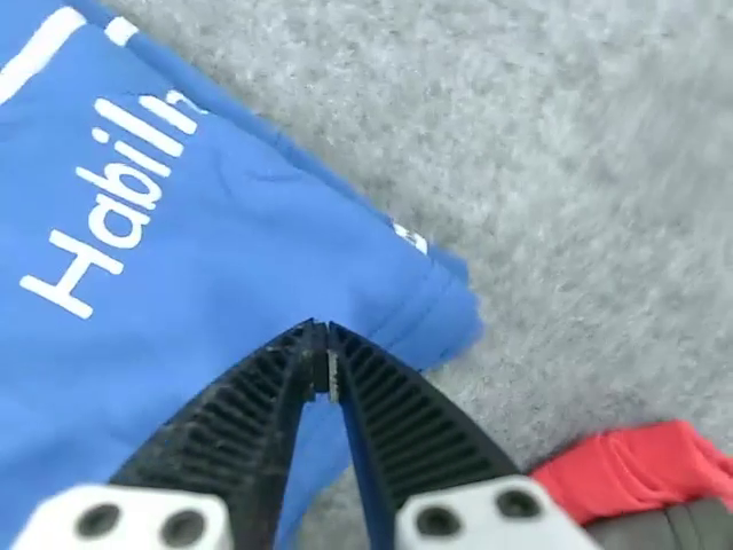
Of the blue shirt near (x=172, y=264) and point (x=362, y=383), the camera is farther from the blue shirt near (x=172, y=264).
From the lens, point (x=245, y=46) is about 14 cm away.
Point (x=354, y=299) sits 14 cm from the camera.
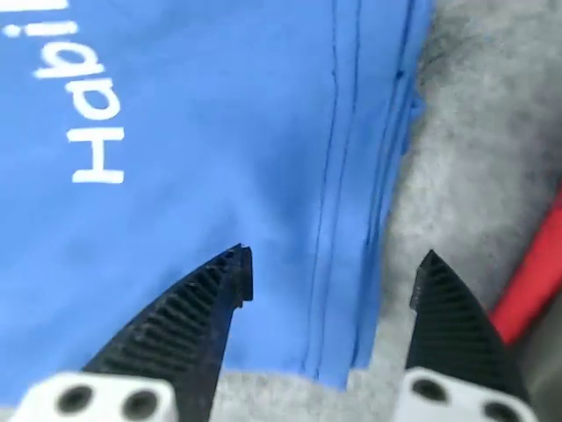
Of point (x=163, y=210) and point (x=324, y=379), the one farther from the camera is point (x=324, y=379).
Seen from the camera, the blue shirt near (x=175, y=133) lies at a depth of 15 cm.
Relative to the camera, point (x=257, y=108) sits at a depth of 14 cm.
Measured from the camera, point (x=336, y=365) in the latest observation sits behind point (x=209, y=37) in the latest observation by 6 cm.
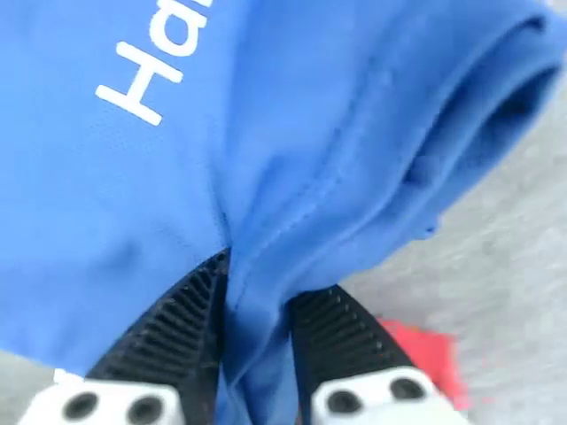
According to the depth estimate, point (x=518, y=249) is 18 cm from the camera.
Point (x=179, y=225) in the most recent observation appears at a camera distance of 14 cm.
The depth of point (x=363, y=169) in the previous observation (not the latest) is 14 cm.
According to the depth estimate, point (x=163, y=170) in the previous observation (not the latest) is 15 cm from the camera.
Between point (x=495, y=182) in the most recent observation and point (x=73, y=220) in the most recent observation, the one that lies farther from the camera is point (x=495, y=182) in the most recent observation.
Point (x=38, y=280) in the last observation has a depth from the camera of 14 cm.
